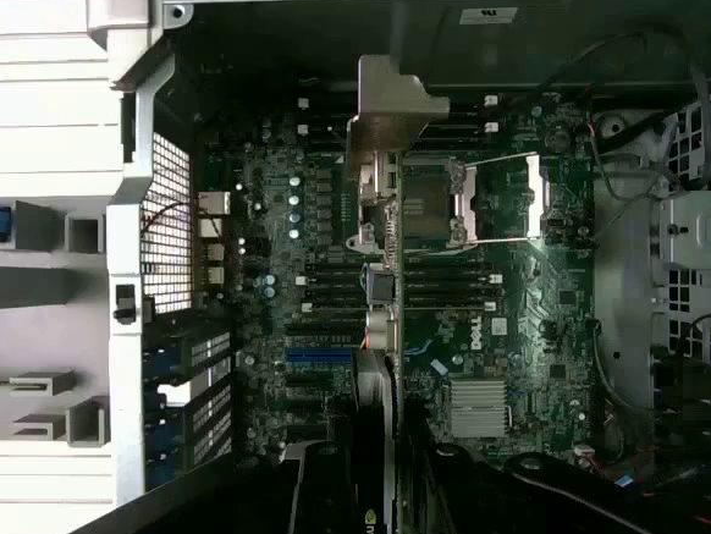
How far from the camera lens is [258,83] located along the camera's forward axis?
0.366 meters

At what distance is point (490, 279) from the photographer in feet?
1.204

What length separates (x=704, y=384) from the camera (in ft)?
0.999

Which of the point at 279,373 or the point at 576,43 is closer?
the point at 576,43

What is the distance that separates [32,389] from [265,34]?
12.81 inches

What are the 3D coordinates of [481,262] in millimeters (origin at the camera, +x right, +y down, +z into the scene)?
(99, -4, 377)

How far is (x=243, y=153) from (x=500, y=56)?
20.3cm

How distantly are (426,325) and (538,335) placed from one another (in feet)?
0.286

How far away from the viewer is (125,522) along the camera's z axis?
77mm

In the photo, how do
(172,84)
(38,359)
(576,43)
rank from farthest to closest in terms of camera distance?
(38,359) > (576,43) > (172,84)

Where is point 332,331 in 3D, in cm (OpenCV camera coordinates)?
(-1.8, 5.1, 37.9)

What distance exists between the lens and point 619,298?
0.392m

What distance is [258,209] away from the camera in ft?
1.230

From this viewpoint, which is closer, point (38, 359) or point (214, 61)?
point (214, 61)

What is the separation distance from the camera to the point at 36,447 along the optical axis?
40.4 centimetres

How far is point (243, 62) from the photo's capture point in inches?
13.05

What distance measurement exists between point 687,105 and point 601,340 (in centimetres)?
19.1

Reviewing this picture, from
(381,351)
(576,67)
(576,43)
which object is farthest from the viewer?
(576,67)

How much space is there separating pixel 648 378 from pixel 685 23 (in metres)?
0.260

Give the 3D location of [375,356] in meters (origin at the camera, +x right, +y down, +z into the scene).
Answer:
(0.006, 0.028, 0.152)

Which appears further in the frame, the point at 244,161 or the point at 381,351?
the point at 244,161

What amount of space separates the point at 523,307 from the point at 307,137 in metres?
0.215

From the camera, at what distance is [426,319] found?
1.246 feet
